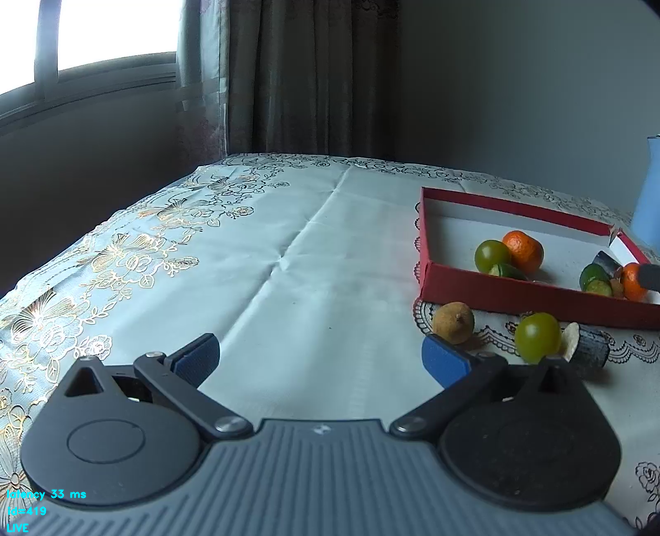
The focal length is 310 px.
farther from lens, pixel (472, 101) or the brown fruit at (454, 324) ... pixel (472, 101)
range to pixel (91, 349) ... 0.166 m
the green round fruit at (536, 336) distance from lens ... 0.157 m
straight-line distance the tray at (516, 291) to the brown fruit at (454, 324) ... 0.066 m
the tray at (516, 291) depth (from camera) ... 0.195 m
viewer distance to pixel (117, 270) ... 0.253 m
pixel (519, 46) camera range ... 0.766 m
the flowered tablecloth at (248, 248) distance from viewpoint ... 0.292 m
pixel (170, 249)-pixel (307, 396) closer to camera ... pixel (307, 396)
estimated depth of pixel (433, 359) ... 0.123 m
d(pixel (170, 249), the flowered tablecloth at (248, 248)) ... 0.084 m
